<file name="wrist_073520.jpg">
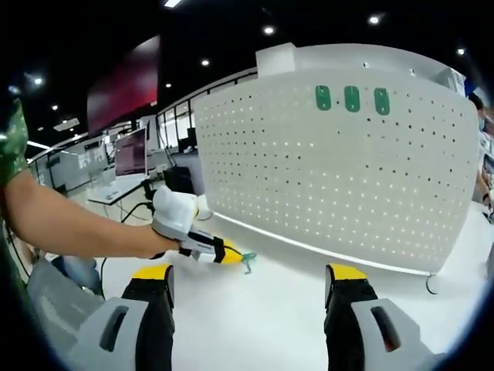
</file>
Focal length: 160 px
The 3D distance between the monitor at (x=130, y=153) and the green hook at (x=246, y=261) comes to 0.779 m.
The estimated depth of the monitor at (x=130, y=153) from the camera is 0.665 m.
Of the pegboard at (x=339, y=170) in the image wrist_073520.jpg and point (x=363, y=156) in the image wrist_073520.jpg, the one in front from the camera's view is point (x=363, y=156) in the image wrist_073520.jpg.
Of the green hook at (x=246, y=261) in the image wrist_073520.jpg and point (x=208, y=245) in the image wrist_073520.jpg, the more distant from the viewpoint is the green hook at (x=246, y=261) in the image wrist_073520.jpg.
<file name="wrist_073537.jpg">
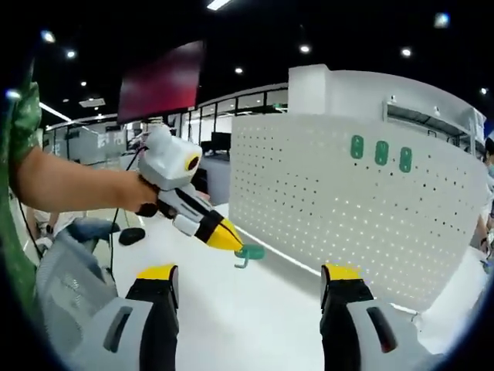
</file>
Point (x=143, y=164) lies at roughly 0.183 m from the camera.
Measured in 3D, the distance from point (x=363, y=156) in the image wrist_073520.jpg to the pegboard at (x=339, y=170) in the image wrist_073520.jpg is 0.051 m.
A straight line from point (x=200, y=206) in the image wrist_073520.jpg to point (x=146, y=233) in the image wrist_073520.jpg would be 0.379 m long.
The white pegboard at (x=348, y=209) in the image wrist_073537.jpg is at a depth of 0.289 m.
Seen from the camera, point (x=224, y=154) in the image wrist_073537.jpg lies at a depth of 2.955 m.
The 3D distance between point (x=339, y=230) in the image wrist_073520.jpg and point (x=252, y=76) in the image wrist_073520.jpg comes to 3.973 m.
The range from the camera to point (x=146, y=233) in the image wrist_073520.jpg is 0.226 m.
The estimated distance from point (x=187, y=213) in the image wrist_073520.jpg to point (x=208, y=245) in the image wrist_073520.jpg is 0.075 m.
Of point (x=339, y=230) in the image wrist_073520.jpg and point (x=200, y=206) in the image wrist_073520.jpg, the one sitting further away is point (x=200, y=206) in the image wrist_073520.jpg.
